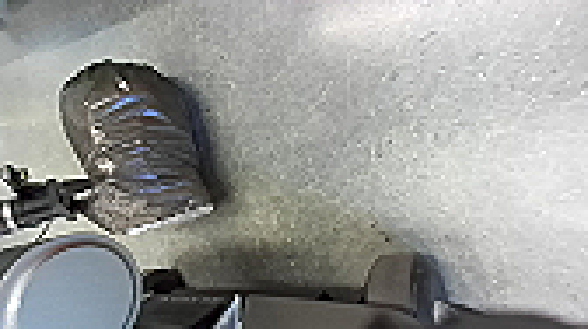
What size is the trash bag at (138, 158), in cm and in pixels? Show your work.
Actual span ≈ 28.0 cm
Opposite edges: (113, 63), (156, 226)
Span in pixels = √((156 - 113)² + (226 - 63)²) = 169 px
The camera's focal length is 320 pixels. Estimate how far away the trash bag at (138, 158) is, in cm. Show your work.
Depth = focal length × actual span / span in pixels = 320 × 28.0 / 169 = 53.0 cm
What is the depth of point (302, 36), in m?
0.495
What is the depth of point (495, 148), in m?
0.383
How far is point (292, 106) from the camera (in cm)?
52.2
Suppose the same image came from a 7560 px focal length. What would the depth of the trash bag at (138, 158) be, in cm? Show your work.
Depth = focal length × actual span / span in pixels = 7560 × 28.0 / 169 = 1252.5 cm
